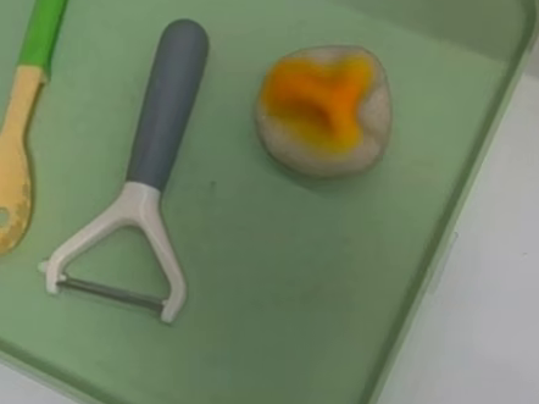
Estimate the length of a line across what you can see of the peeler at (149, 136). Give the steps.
Actual size ≈ 13.5 cm
Edges: (109, 298), (179, 20)
Apparent size = sqrt((179 - 109)^2 + (298 - 20)^2) = 287 px
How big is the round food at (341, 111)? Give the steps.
Actual size ≈ 5.9 cm
Edges: (255, 111), (392, 111)
Apparent size = 392 - 255 = 137 px
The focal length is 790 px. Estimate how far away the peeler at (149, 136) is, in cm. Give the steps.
Depth = focal length * actual size / apparent size = 790 * 13.5 / 287 = 37.2 cm
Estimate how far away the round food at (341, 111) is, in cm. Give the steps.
Depth = focal length * actual size / apparent size = 790 * 5.9 / 137 = 34.0 cm
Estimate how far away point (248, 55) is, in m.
0.389
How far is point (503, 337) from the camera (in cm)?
33.7
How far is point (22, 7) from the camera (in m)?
0.417
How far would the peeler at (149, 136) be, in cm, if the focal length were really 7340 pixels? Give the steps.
Depth = focal length * actual size / apparent size = 7340 * 13.5 / 287 = 345.3 cm
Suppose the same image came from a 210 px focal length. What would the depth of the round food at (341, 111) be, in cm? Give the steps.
Depth = focal length * actual size / apparent size = 210 * 5.9 / 137 = 9.0 cm
